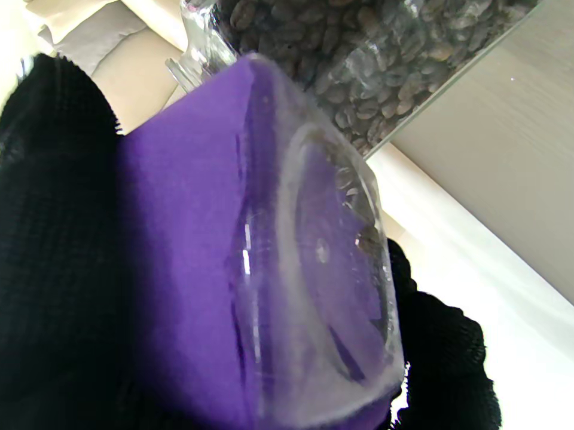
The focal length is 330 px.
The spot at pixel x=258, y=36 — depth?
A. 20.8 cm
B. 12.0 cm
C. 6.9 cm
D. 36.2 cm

B

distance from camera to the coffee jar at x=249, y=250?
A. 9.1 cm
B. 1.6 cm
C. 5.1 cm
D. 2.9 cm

C

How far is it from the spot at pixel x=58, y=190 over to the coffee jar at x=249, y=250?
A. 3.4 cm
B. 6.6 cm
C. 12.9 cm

A

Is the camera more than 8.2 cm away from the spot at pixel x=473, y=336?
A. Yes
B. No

A

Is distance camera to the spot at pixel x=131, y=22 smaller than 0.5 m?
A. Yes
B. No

B

